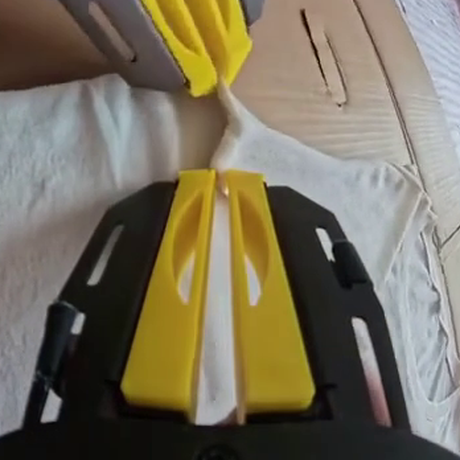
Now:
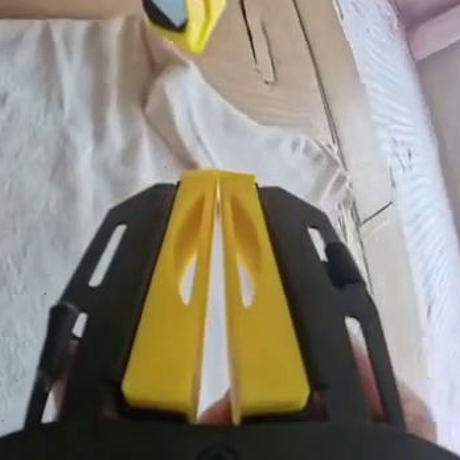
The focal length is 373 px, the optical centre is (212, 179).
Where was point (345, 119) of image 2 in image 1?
[420, 130]
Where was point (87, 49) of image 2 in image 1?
[136, 109]
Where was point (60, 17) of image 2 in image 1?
[101, 73]
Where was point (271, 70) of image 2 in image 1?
[342, 89]
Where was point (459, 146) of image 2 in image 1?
out of view
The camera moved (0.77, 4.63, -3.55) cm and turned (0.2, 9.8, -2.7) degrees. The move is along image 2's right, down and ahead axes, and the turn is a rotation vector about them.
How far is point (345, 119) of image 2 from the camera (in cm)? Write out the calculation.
In image 1: (420, 130)
Lens distortion: too large to triangulate
Estimated depth ≈ 68.6 cm
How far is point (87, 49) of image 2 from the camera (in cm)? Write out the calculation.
In image 1: (136, 109)
Lens distortion: too large to triangulate
Estimated depth ≈ 24.7 cm
